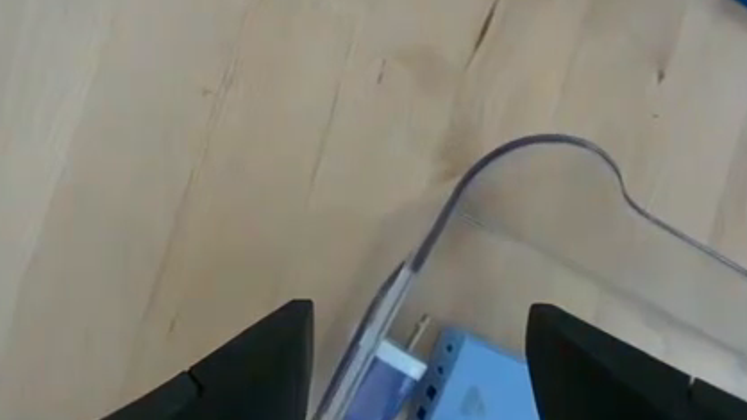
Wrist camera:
[request] Q: lateral offset of the light blue rectangular block at (x=472, y=417) from the end effector's fingertips.
[reply] 3.1 cm to the right
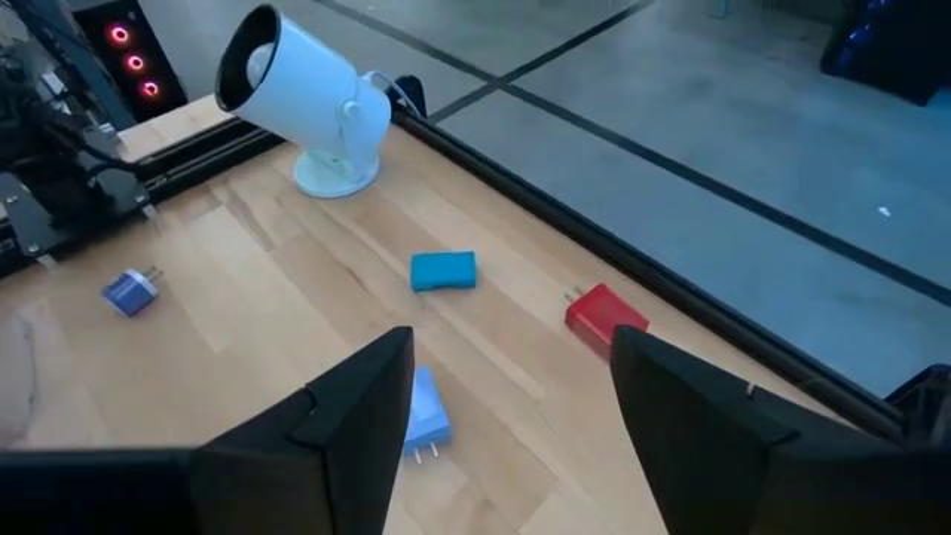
[request] Q: lateral offset of the red block at (x=599, y=311) from the end effector's fingertips.
[reply] 9.8 cm to the right
